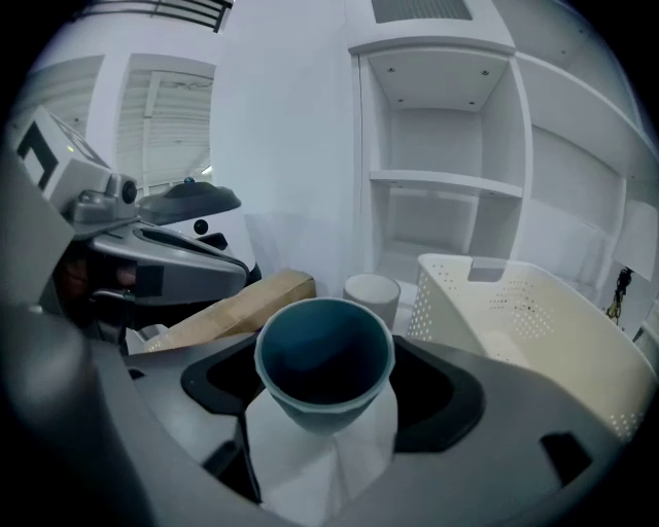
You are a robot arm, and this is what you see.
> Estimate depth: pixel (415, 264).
~459 mm.
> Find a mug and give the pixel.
(370, 294)
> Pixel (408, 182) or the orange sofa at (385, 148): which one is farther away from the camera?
Not visible.
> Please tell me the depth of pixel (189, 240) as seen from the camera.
~102 mm.
